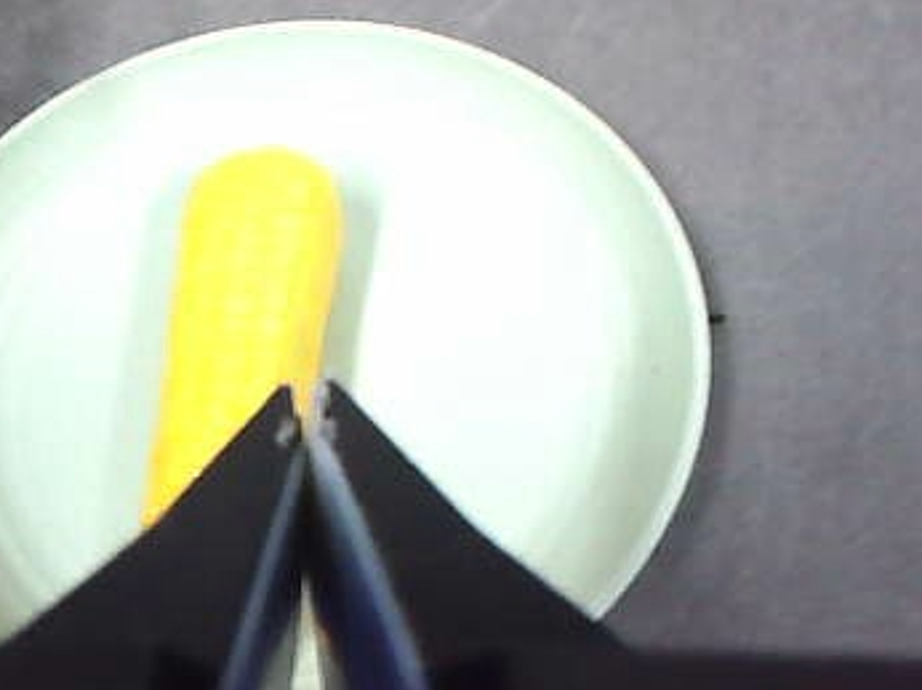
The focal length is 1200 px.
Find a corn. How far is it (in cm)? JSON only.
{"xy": [243, 310], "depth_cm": 27.2}
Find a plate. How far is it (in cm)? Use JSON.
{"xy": [528, 321], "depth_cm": 30.4}
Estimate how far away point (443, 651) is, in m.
0.078
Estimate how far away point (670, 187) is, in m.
0.331
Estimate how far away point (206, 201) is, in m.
0.295
